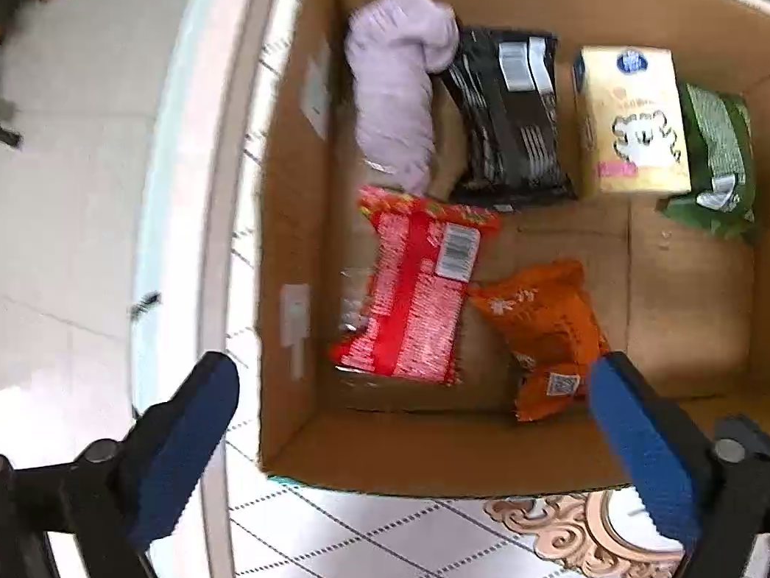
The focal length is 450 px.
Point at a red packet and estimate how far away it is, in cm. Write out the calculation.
Pixel: (417, 291)
Opposite edges: (394, 377), (431, 200)
Span in pixels = sqrt((431 - 394)^2 + (377 - 200)^2) = 181 px
Actual span ≈ 9.5 cm
Distance = focal length * actual span / span in pixels = 450 * 9.5 / 181 = 23.6 cm
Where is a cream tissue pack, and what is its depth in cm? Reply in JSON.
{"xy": [634, 123], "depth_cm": 22.6}
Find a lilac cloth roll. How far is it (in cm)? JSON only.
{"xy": [393, 85], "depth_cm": 22.0}
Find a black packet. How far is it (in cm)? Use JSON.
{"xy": [507, 114], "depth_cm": 24.6}
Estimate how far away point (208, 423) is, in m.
0.087
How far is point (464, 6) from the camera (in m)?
0.226
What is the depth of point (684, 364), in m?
0.249
